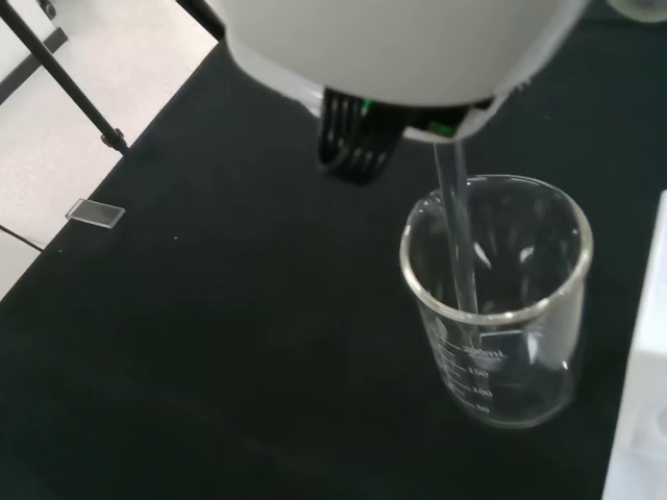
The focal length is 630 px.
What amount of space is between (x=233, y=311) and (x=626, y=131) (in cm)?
25.2

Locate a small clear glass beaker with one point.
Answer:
(499, 302)

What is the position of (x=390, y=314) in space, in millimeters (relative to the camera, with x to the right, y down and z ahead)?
(29, 34, 340)

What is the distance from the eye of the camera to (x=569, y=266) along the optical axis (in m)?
0.232

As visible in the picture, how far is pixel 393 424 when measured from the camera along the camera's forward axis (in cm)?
30.1

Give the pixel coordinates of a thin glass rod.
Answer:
(458, 234)

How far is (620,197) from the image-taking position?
13.69 inches

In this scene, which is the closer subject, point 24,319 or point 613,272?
point 613,272

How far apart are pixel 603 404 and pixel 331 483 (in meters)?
0.126

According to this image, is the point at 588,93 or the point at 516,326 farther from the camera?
the point at 588,93

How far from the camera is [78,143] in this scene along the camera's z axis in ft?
6.003

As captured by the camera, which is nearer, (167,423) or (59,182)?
(167,423)

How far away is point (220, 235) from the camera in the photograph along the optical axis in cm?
41.0

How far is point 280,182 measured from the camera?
42.7 cm

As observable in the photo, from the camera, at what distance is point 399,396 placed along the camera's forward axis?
0.309 metres

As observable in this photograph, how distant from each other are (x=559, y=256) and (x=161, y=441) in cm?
21.6

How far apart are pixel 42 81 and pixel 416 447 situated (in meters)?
2.172

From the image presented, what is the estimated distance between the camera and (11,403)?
14.53 inches

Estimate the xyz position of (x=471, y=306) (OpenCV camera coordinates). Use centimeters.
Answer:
(5.9, 2.4, 27.7)
